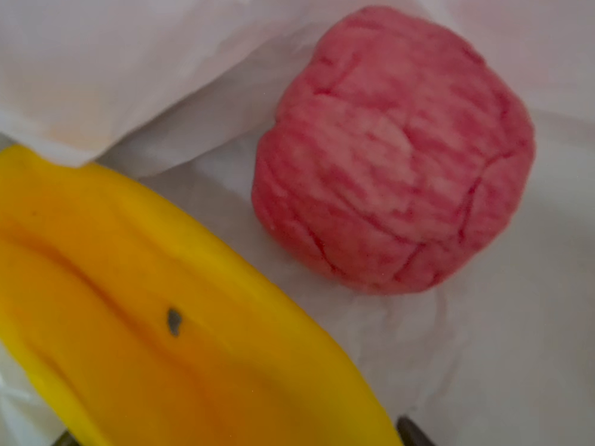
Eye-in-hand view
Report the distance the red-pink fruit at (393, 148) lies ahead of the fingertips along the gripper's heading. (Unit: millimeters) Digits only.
24
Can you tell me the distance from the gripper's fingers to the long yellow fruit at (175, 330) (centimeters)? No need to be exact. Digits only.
3
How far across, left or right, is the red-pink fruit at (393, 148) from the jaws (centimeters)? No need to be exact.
right: 3
